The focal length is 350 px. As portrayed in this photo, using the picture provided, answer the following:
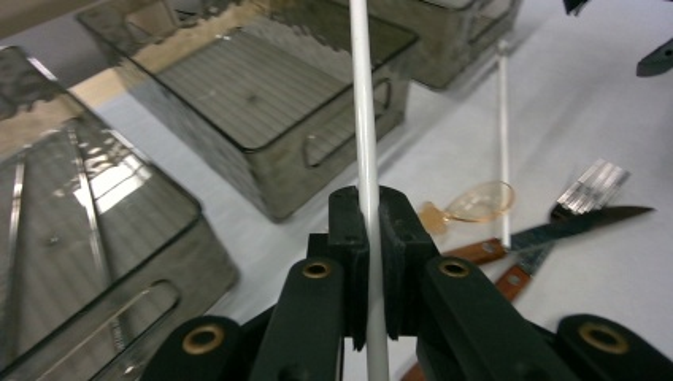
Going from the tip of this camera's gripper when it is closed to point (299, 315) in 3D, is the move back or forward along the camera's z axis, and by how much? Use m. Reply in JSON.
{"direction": "back", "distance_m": 0.055}

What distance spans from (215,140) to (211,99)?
0.455ft

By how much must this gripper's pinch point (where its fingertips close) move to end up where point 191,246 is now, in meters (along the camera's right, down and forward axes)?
(-0.080, 0.020, 0.053)

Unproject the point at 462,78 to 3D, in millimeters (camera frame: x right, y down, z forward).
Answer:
(121, -108, 330)

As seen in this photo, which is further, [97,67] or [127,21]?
[97,67]

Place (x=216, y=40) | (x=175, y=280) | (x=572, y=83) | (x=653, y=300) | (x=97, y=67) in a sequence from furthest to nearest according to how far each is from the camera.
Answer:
1. (x=97, y=67)
2. (x=216, y=40)
3. (x=572, y=83)
4. (x=653, y=300)
5. (x=175, y=280)

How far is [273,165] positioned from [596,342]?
0.171 metres

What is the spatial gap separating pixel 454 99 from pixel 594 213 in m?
0.145

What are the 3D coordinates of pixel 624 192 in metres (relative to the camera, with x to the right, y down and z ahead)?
(0.204, 0.001, 0.242)

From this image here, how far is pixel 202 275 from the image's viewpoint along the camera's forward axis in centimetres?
18.5

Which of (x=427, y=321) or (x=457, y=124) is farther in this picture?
(x=457, y=124)

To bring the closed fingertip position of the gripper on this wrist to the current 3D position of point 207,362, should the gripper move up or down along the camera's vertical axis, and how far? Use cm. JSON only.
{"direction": "down", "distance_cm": 1.8}

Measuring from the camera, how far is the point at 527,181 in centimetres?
25.3

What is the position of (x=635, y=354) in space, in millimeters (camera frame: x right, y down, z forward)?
(44, 24, 50)

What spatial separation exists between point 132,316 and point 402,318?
0.142 meters

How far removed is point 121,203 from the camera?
26.4cm

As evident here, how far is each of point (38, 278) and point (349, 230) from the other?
0.256 metres

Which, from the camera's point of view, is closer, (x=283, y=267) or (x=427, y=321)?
(x=427, y=321)

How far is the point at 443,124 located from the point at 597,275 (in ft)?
0.506

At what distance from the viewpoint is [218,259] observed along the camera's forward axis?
0.190 meters

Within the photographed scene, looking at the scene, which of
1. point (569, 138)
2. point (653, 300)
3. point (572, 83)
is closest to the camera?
point (653, 300)

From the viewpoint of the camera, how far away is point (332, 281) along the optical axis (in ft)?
0.221

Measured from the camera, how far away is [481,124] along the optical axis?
0.957 feet

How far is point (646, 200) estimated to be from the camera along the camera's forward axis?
236mm

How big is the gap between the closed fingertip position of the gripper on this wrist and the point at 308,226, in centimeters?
13.3

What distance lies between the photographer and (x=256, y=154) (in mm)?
186

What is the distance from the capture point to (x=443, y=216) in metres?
0.232
